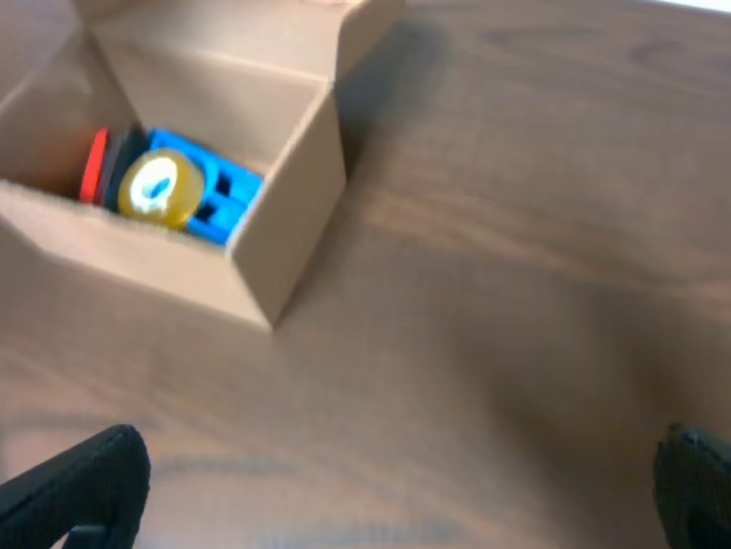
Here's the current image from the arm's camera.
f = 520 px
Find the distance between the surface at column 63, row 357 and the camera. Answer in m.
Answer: 0.35 m.
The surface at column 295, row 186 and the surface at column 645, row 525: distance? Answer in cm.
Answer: 28 cm.
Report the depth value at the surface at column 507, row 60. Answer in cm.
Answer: 47 cm.
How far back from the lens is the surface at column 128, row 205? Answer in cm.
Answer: 35 cm.
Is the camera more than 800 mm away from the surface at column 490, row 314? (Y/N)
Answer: N.
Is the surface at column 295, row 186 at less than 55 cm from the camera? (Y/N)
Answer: Y.
